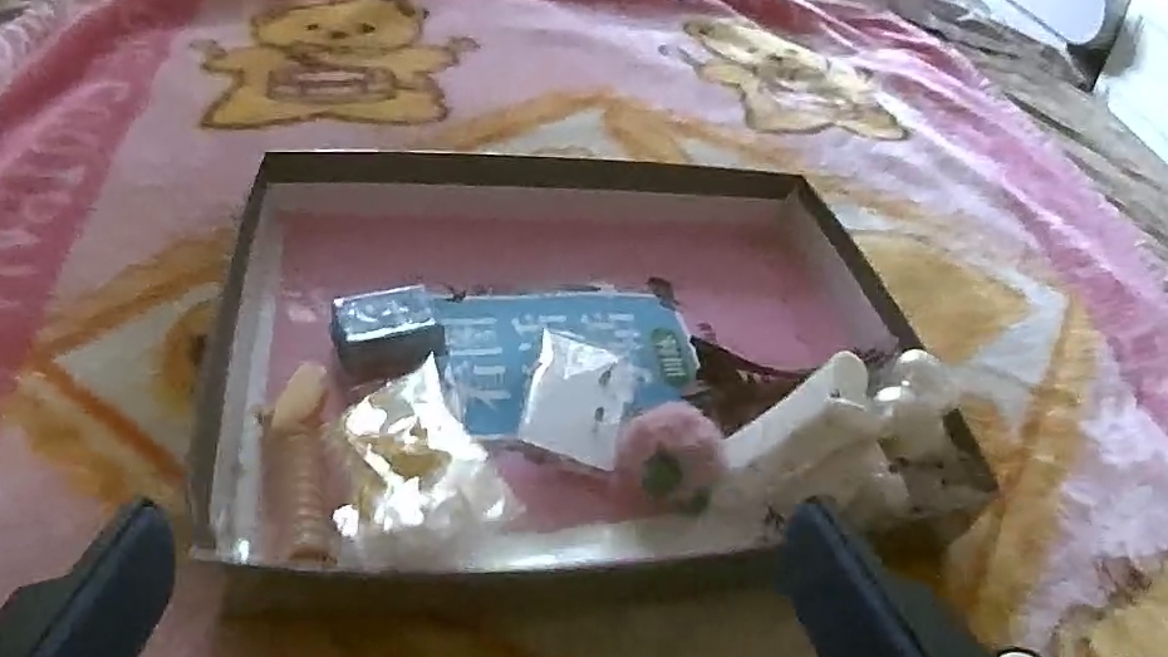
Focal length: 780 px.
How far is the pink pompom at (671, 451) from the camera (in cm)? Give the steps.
True size: about 3.7 cm
Edge pixels: (649, 499), (693, 407)
Size in the image = sqrt((693 - 649)^2 + (499 - 407)^2) = 102 px
Distance from the camera = focal length * true size / size in the image = 780 * 3.7 / 102 = 28.3 cm
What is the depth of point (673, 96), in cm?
54.6
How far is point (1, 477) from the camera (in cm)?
26.0
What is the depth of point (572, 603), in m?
0.24
